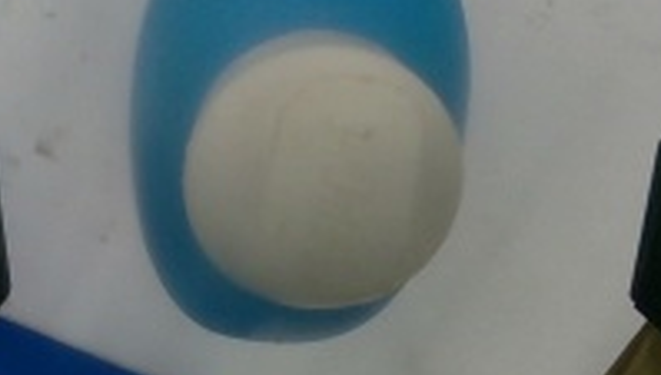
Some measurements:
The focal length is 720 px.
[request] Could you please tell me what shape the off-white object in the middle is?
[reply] It looks roughly circular.
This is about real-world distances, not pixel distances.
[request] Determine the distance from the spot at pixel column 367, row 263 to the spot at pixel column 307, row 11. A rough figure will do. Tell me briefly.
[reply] approx 3 centimetres
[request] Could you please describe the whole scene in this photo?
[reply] A round, off-white object sits in front of a rounded blue shape, against a whitish surface with a few faint smudges. Dark parts, probably the gripper's fingers, show at the left and right edges. There is also a deep blue patch in the lower left corner and a brownish patch in the lower right corner.
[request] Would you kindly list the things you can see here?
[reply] I can see a pale disc-like object, a blue rounded shape, a whitish surface, dark parts at both sides, a deep blue corner and a brownish corner.
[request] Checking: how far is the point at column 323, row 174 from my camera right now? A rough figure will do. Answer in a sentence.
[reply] It's roughly 7 centimetres from the lens.
